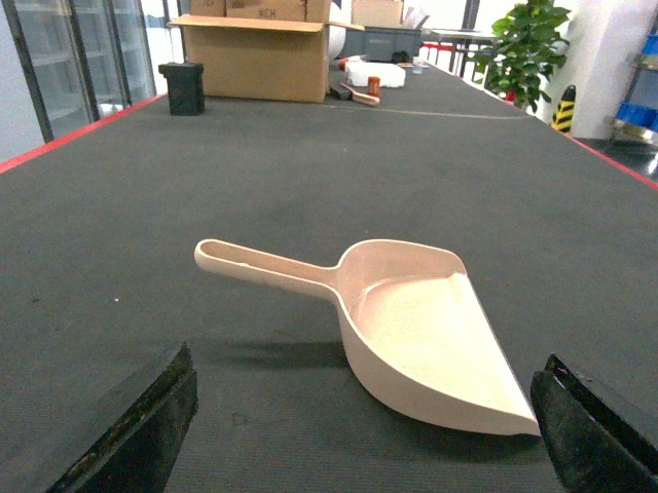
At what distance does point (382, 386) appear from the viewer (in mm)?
323

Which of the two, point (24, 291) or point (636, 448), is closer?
point (636, 448)

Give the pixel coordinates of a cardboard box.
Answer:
(256, 55)

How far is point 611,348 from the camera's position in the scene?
1.311 feet

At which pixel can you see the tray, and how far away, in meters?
(411, 328), 0.415 meters

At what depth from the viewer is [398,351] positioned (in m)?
0.384

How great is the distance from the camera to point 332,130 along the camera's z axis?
1.168 m

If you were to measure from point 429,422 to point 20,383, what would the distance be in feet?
1.094

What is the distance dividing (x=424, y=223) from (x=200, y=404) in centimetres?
43.9

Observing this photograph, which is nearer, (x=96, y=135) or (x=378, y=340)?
(x=378, y=340)

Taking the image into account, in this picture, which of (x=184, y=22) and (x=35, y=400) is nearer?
(x=35, y=400)

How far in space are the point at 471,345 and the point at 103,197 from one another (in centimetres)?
62.5

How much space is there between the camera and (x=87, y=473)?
0.210 ft

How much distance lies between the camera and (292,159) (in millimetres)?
930

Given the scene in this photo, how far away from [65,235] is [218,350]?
34.2 centimetres

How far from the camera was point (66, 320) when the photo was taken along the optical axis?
407 mm

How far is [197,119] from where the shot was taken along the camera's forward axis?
47.76 inches

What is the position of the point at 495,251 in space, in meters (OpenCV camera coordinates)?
(0.216, -0.007, 0.573)

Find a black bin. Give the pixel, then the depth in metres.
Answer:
(182, 87), 1.185 metres

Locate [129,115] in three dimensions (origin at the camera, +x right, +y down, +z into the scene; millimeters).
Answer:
(-628, -423, 1229)
